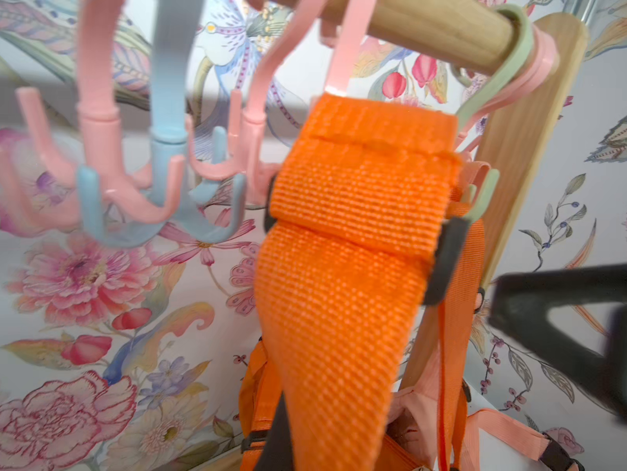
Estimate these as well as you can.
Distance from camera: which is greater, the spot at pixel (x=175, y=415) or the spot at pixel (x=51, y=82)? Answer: the spot at pixel (x=175, y=415)
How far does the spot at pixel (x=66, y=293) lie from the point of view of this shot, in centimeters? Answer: about 25.3cm
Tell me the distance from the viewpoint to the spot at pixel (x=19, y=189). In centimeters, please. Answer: about 20.5cm
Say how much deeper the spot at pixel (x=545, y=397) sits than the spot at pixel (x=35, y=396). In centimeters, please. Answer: about 27.7cm
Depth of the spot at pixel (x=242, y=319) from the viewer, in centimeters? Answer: about 38.4cm
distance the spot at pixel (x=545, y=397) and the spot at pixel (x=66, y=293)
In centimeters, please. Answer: about 81.3cm
